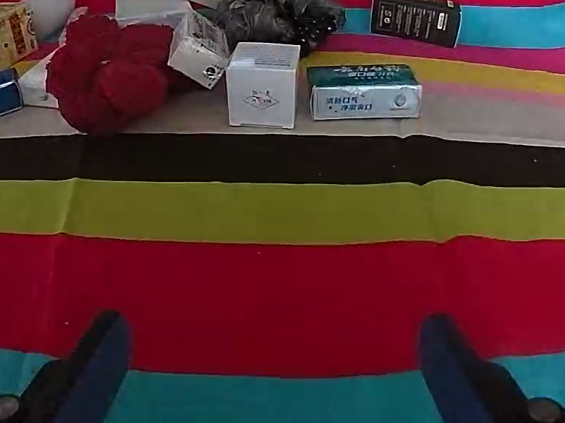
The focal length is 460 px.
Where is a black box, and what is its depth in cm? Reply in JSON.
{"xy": [417, 17], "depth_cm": 38.0}
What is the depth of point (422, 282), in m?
0.19
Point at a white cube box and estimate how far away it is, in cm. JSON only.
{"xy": [263, 85], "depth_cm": 25.9}
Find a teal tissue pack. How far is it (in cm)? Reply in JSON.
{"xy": [365, 92], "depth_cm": 27.1}
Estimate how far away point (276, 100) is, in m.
0.27
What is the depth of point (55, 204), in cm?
22.7
